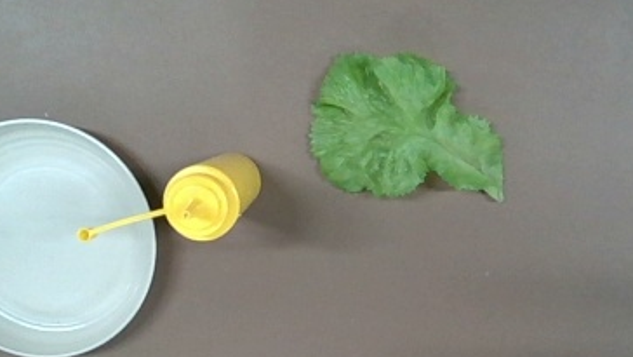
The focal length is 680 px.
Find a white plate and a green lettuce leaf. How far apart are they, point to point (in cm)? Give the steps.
White plate: pixel (6, 201), depth ≈ 55.8 cm
Green lettuce leaf: pixel (388, 126), depth ≈ 53.2 cm
Offset across the image ≈ 32.1 cm
Depth offset = 55.8 - 53.2 = 2.6 cm
Distance = √(offset across the image² + depth offset²) = √(32.1² + 2.6²) = 32.2 cm
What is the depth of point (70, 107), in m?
0.55
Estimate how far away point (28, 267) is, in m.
0.57
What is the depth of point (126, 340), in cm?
58.3
